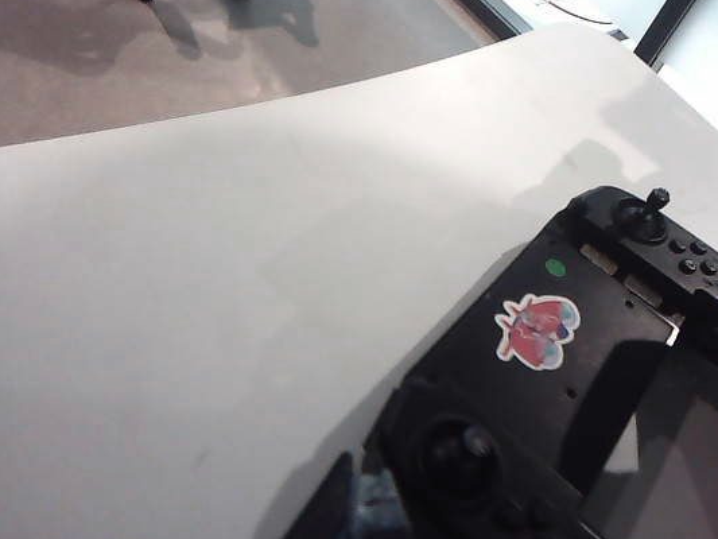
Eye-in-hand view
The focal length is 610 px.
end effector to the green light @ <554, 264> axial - 20.6 cm
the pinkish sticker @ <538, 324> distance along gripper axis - 16.9 cm
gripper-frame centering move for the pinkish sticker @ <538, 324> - 6.5 cm right, then 9.9 cm down
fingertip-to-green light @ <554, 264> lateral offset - 7.9 cm right
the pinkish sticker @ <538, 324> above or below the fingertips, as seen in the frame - above
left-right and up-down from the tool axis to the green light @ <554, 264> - 7.9 cm right, then 9.0 cm down
